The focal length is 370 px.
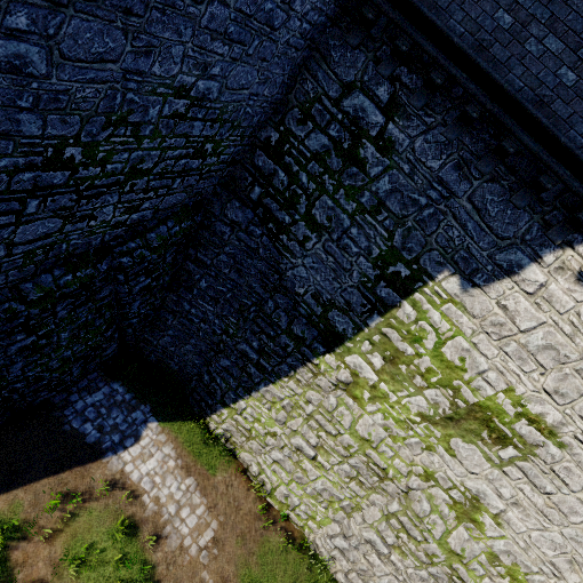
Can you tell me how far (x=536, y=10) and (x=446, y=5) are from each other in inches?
59.1

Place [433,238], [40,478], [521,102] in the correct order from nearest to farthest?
[521,102] → [433,238] → [40,478]

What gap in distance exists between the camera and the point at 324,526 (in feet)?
43.4

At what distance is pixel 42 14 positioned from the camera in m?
3.77

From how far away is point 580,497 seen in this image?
383 inches

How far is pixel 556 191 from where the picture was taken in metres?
7.57

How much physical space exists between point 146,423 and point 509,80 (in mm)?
13355

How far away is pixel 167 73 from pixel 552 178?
7.34 metres

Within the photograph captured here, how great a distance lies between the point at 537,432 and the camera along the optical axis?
958 cm

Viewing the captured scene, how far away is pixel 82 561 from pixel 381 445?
344 inches

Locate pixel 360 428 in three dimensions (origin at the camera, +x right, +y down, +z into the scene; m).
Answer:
(2.11, 4.21, 11.67)

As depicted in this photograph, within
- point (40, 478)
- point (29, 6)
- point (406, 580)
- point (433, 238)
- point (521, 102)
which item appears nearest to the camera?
point (29, 6)

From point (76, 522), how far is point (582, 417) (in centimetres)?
1293

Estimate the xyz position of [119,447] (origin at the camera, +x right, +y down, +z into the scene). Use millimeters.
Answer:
(-5371, 4823, 11340)

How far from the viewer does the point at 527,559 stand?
1107cm

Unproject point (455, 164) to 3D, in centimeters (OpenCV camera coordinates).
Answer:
(360, -283, 814)

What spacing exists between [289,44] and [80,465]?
12.3 meters

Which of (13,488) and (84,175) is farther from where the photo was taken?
(13,488)

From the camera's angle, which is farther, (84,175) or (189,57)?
(84,175)

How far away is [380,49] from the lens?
7.93 meters

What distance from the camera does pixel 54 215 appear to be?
6502mm

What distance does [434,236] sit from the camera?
29.2ft

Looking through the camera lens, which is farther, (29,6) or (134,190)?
(134,190)
